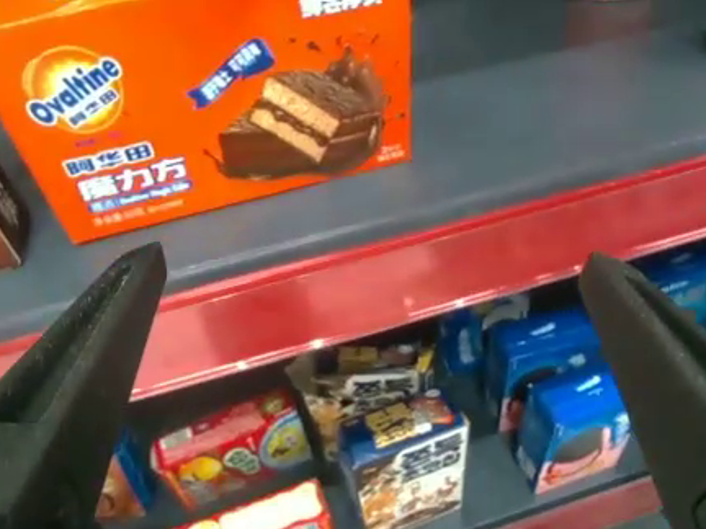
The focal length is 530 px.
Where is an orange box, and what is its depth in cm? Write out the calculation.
Position in the image: (187, 105)
Edges: (2, 120), (409, 120)
Apparent span = 409 - 2 = 407 px
Real span ≈ 17.7 cm
Distance from the camera = focal length × real span / apparent span = 530 × 17.7 / 407 = 23.0 cm
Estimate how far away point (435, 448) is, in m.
0.47
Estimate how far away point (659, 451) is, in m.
0.10
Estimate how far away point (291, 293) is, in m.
0.23
